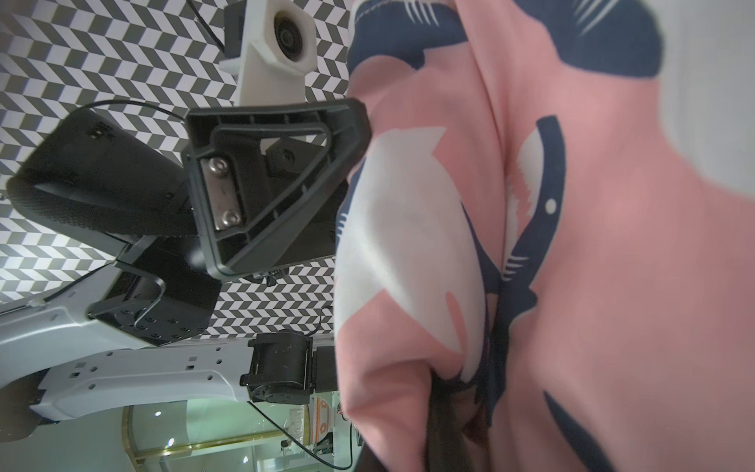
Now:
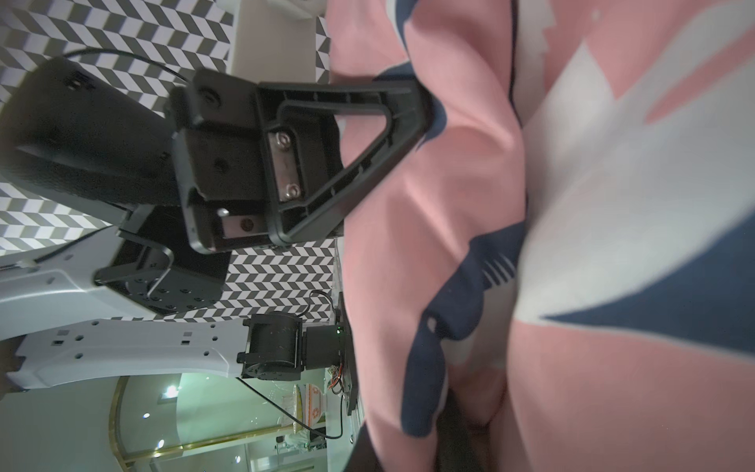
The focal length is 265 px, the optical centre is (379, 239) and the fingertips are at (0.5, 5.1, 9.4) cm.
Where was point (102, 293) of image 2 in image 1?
[96, 326]
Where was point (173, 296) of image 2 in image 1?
[160, 326]
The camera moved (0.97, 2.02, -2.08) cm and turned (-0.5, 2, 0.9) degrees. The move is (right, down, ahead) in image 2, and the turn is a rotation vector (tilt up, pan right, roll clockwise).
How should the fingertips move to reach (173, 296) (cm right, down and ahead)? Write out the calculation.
Same point in image 1: (160, 326)
Lens distortion: small
With the camera's turn undone = (160, 326) rotated by (0.5, -2, -0.9) degrees = (146, 330)
Disparity in y = 330 - 296 = 34 px
Pixels from centre = 330 - 239 = 91 px
Depth = (focal length × move down - pixels from centre × move ahead) / disparity = (265 × 2.02 - 91 × (-2.08)) / 34 = (535.3 - (-189.28)) / 34 = 724.58 / 34 = 21.3 cm
Right of the camera ≈ -16.7 cm
Down from the camera ≈ 4.3 cm
From the fingertips = (right, down, depth) - fingertips = (-16.7, 4.3, 21.3) - (0.5, 5.1, 9.4) = (-17.2, -0.8, 11.9) cm
Would closing now pinch that exact spot? no
